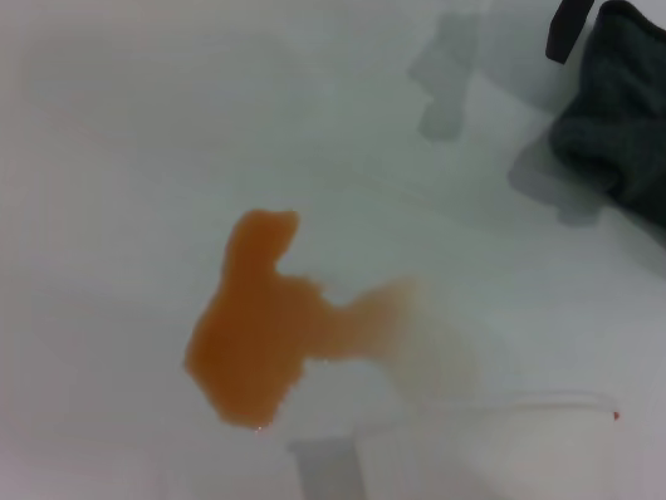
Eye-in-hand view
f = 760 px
- the blotch seen at (x=267, y=326) distance from lens: 253 millimetres
- the spot at (x=94, y=132) z-depth: 272 millimetres
- depth reading for the spot at (x=573, y=471): 254 millimetres
